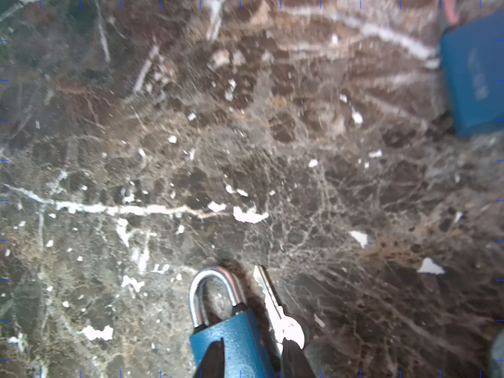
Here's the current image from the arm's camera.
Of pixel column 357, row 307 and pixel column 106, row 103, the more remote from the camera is pixel column 106, row 103.
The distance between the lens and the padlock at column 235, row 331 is 12.0 centimeters.
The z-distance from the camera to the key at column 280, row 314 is 12.7 centimeters.
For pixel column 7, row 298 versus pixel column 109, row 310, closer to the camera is pixel column 109, row 310.
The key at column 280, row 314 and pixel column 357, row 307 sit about 3.6 centimeters from each other.
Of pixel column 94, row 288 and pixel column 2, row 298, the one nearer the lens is pixel column 94, row 288.
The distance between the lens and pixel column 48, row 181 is 24.2 centimeters.
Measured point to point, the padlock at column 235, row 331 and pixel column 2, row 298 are 25.3 centimeters apart.
